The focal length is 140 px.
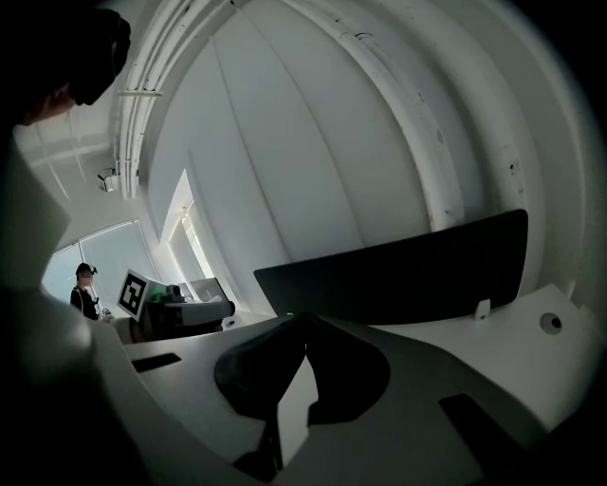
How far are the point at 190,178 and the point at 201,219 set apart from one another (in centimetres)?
29.4

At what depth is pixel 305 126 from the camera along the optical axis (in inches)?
15.46

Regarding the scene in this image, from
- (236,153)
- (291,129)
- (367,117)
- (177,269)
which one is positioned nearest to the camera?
(367,117)

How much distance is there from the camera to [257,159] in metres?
0.514

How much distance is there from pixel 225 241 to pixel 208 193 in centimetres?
31.1

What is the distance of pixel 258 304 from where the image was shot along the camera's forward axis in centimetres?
82.2

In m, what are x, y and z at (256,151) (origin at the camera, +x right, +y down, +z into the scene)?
(-0.198, -0.368, 0.504)

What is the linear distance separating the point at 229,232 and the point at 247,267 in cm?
21.9

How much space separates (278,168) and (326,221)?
0.872 feet

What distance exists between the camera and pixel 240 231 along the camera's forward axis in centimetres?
68.6

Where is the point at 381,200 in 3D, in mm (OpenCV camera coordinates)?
(218, -120, 374)

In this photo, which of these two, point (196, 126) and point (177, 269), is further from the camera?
point (177, 269)

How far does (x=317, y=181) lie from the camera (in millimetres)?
443

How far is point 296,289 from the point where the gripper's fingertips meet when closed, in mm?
363

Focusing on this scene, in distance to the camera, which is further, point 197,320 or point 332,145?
point 332,145

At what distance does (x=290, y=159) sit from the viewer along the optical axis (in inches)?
17.93

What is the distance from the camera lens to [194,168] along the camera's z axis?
73.8cm

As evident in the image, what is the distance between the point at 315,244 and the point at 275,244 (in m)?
0.185

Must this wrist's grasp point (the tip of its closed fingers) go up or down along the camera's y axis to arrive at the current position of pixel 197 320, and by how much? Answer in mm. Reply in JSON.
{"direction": "down", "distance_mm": 55}

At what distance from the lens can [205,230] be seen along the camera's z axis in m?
0.814

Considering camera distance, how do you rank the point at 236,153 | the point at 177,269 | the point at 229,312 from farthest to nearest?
1. the point at 177,269
2. the point at 236,153
3. the point at 229,312

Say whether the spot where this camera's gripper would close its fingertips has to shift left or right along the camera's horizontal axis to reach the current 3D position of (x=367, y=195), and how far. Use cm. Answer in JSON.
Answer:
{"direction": "right", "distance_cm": 18.7}

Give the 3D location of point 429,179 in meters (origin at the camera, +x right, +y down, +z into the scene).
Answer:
(0.265, -0.135, 0.236)

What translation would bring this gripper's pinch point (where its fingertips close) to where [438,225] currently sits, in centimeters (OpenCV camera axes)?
(30.0, -9.1, 14.1)

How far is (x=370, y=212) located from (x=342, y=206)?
86 millimetres

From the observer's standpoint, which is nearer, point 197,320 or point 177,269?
point 197,320

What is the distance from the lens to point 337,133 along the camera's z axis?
0.362m
